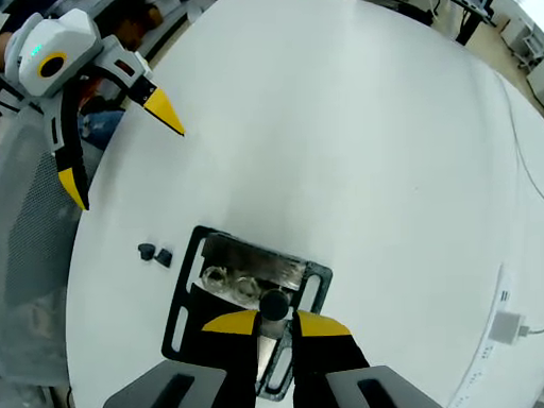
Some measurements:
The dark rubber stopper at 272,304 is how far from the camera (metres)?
0.133
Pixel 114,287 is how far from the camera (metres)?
0.203
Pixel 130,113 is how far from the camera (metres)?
0.253
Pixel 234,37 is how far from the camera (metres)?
0.271
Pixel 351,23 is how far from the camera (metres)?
0.270
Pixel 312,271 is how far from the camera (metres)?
0.191
